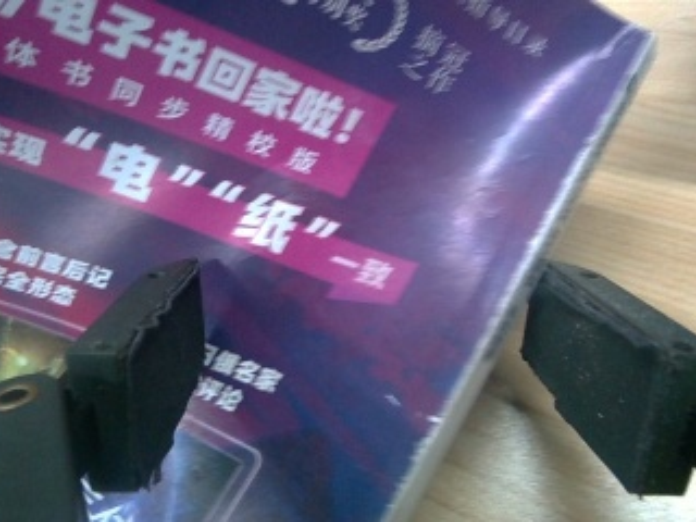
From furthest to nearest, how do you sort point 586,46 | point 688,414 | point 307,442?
point 586,46 → point 307,442 → point 688,414

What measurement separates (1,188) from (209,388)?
63 millimetres

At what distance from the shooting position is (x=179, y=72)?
3.91 inches

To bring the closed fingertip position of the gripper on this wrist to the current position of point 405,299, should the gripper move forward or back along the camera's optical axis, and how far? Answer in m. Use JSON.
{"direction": "back", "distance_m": 0.023}

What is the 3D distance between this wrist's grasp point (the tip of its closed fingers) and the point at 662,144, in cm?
10.6

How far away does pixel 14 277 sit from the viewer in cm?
10.0

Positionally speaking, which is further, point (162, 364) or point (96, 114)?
point (96, 114)

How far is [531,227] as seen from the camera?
0.086 meters

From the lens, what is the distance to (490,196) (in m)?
0.092

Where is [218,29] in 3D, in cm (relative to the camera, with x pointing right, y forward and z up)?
(-2.7, 9.8, 4.9)

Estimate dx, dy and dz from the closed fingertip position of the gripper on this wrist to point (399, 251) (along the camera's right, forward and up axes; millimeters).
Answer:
(7, -19, 8)

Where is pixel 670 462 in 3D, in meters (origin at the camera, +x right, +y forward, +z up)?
(0.042, 0.064, -0.026)

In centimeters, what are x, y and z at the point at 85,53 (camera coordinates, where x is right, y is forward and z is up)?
(-5.4, 9.3, 4.2)

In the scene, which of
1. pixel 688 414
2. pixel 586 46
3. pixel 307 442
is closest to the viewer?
pixel 688 414

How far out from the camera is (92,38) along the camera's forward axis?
0.303 feet

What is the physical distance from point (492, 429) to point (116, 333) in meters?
0.087

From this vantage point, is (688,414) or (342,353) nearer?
(688,414)

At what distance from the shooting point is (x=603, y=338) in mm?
69

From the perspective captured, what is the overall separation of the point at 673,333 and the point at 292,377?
0.201 feet

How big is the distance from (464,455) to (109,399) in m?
0.081

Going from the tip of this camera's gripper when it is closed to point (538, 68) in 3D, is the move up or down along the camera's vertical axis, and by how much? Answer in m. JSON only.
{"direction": "up", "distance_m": 0.048}

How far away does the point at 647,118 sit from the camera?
0.154m

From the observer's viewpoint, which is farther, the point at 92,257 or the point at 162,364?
the point at 92,257

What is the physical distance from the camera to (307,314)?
9.3 cm

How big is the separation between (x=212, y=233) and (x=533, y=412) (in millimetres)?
85

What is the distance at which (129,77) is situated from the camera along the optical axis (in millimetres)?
97

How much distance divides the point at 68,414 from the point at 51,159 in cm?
6.7
